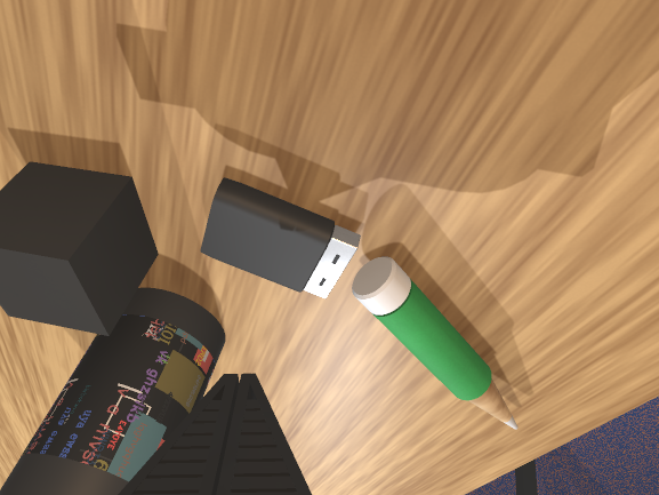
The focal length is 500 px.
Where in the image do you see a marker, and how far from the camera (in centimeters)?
[428, 335], 17.7 centimeters

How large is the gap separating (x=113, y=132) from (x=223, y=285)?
0.077m

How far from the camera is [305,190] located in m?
0.162

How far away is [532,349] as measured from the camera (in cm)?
19.7

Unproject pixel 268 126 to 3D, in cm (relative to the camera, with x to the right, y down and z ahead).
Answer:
(-1.8, -3.6, 14.6)

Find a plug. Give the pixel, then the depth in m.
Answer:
(276, 239), 0.164 m

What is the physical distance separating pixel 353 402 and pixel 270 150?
15.8 centimetres

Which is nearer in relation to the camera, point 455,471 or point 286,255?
point 286,255

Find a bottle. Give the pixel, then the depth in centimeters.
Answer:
(117, 407), 18.4 centimeters

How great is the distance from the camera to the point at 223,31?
128mm

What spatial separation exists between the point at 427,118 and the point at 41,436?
0.565 feet

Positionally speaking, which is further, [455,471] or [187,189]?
[455,471]

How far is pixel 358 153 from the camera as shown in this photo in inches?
5.79

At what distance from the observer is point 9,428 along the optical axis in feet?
1.391

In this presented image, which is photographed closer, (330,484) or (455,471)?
(455,471)

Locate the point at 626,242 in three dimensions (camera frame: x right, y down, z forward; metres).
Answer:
(0.089, -0.001, 0.151)

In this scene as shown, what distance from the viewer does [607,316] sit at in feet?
0.575

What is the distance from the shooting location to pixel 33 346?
0.965 ft

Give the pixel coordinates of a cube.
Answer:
(62, 246)

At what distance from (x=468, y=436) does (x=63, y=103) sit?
9.31 inches

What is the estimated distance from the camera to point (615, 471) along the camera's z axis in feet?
6.211
